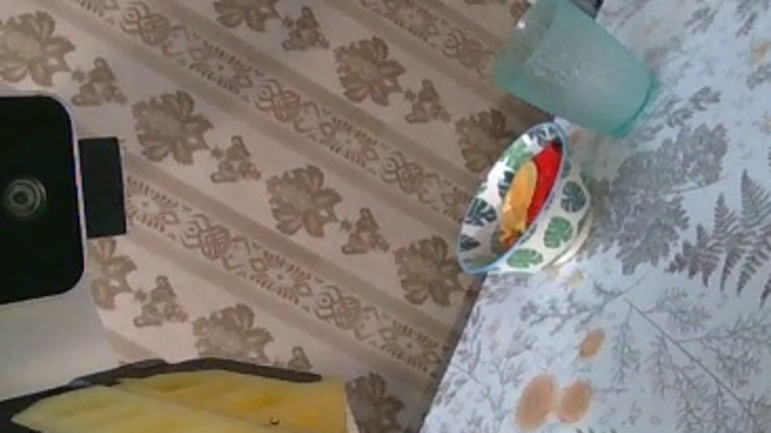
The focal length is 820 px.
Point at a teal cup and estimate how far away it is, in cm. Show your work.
Pixel: (561, 62)
Endpoints: (513, 30), (641, 110)
Span in pixels = √((641 − 513)² + (110 − 30)²) = 151 px
Actual span ≈ 11.1 cm
Depth = focal length × actual span / span in pixels = 820 × 11.1 / 151 = 60.3 cm
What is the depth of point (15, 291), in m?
0.163
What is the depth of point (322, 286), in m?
0.742
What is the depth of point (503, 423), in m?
0.554
